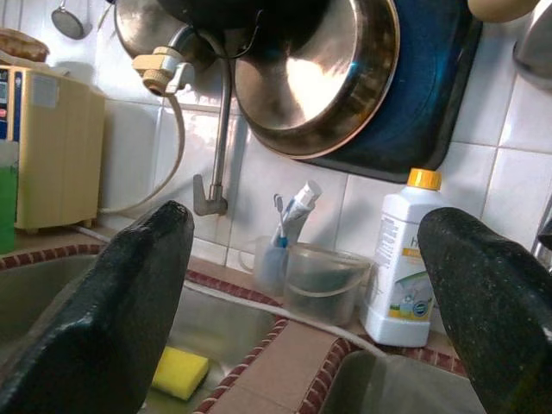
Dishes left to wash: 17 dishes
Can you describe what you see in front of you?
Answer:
I see a kitchen sink area with a yellow sponge in a basin, a white bottle and a clear plastic container by the tiled wall, metal pans hanging above, and my two black gripper fingers in the foreground.
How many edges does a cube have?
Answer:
A cube has twelve edges.
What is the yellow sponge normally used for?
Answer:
It is normally used for scrubbing and washing dishes or surfaces.
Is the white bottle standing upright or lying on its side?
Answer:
The white bottle is standing upright.
How far do you reckon the steel pan at pixel 319,70 is from the point at 260,154? Answer in mm.
Answer:
184
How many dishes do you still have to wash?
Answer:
I still have 17 dishes to wash.
